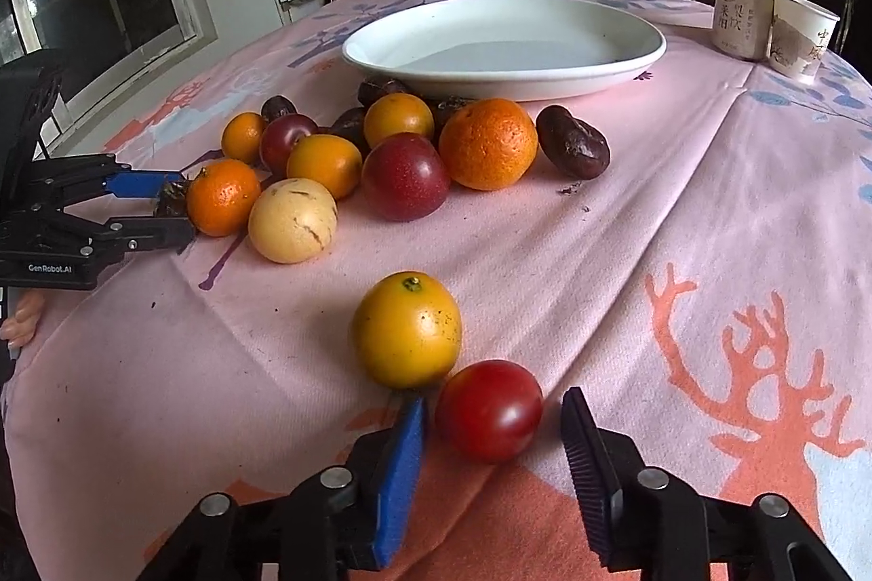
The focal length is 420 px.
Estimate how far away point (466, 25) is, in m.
0.356
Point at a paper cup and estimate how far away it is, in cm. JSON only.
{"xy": [804, 26], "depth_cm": 24.6}
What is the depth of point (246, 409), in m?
0.130
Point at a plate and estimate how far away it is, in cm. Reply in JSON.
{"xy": [525, 48], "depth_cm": 31.5}
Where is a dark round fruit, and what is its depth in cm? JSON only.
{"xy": [405, 176], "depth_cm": 16.6}
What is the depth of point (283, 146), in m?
0.202
